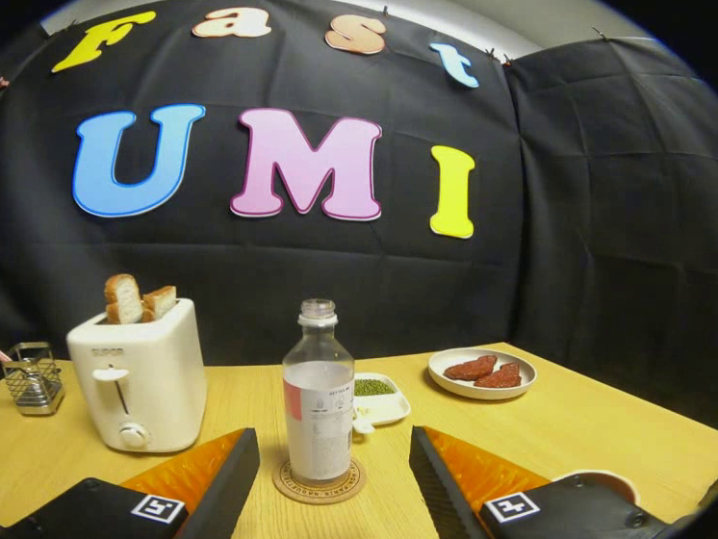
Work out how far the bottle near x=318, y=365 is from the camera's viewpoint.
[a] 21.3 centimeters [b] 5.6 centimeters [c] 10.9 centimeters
a

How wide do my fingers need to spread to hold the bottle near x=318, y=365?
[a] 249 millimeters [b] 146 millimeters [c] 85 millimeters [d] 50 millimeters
d

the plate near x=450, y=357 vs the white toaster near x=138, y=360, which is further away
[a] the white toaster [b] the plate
b

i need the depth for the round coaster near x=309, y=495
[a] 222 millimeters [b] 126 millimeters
a

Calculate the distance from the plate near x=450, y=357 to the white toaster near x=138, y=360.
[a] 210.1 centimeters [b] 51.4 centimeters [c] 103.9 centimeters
b

